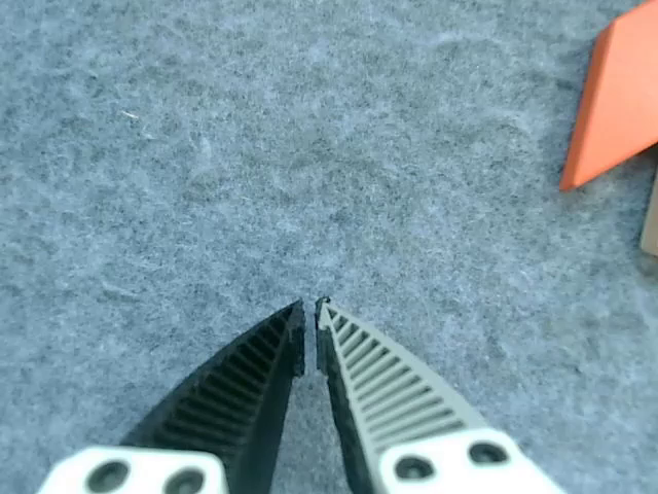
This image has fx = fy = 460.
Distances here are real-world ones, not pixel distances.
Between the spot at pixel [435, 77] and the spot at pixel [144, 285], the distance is 0.105m.
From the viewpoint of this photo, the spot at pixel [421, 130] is 0.137m away.
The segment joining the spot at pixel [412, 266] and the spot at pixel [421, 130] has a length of 0.040m.
